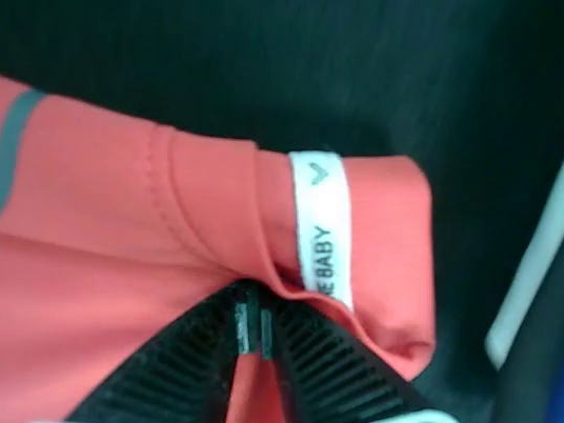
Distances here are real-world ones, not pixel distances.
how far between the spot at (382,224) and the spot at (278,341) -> 37 mm
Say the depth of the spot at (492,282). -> 126 mm
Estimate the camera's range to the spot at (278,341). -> 105 mm
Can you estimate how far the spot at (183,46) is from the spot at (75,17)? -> 26 mm
